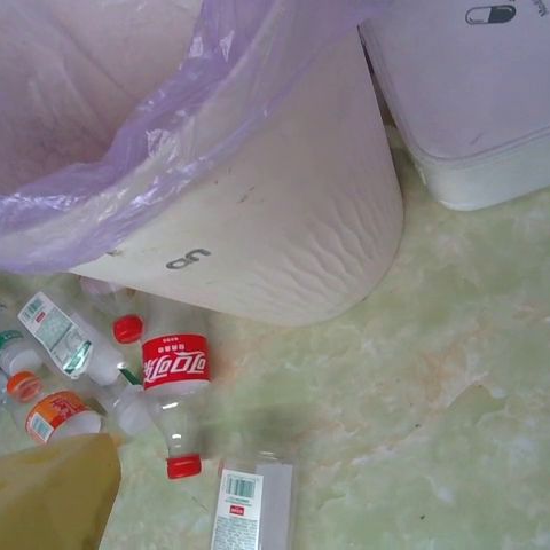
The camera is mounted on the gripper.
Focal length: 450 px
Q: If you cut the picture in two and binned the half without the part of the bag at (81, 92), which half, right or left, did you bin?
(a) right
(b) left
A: a
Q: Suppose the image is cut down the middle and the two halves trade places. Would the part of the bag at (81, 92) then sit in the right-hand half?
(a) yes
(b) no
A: a
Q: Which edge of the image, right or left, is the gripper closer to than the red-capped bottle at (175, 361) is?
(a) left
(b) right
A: b
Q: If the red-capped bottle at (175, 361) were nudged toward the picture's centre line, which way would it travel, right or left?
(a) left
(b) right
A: b
